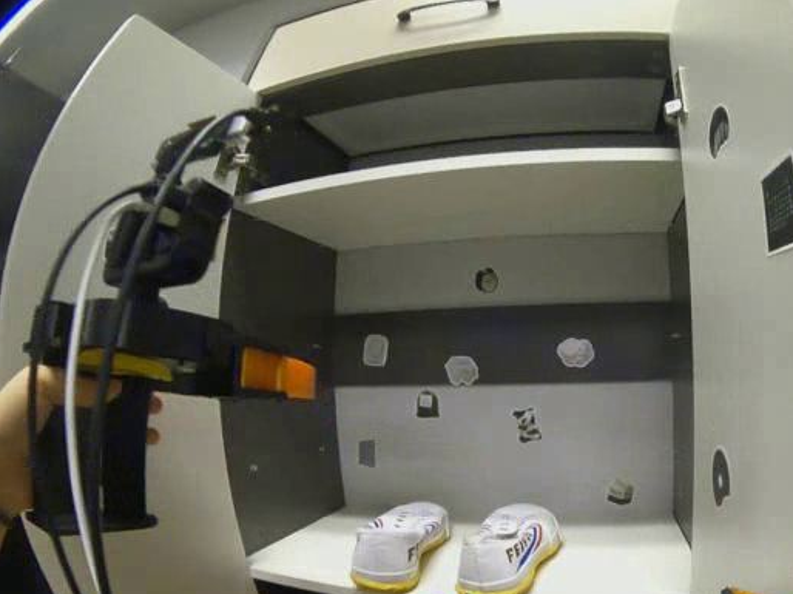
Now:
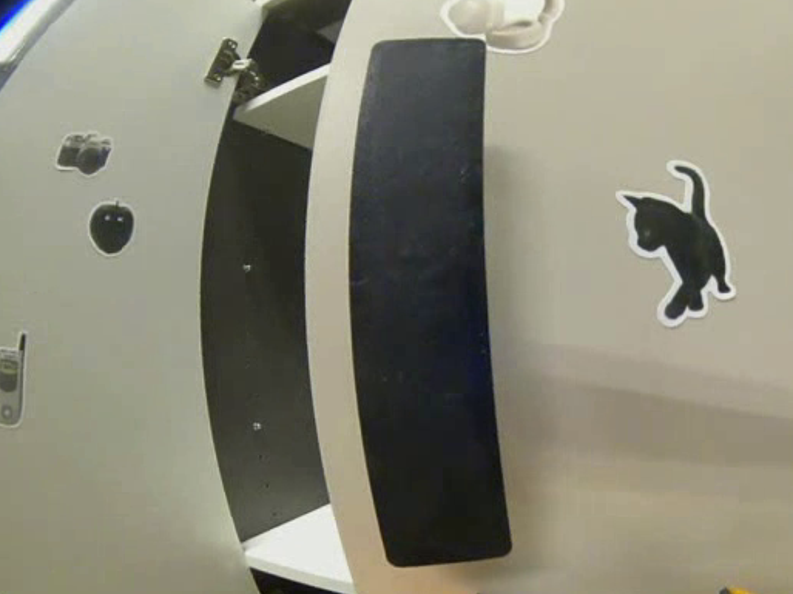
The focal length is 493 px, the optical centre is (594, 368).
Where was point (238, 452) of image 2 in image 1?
[242, 493]
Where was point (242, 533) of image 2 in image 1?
[249, 547]
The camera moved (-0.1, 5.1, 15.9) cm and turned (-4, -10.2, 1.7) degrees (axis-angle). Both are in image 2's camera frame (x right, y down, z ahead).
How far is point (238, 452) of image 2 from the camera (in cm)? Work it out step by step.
Same point in image 1: (242, 493)
Lens distortion: too large to triangulate
Depth by eye ≈ 31.8 cm
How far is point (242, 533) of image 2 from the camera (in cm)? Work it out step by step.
Same point in image 1: (249, 547)
Lens distortion: too large to triangulate
Depth by eye ≈ 30.7 cm
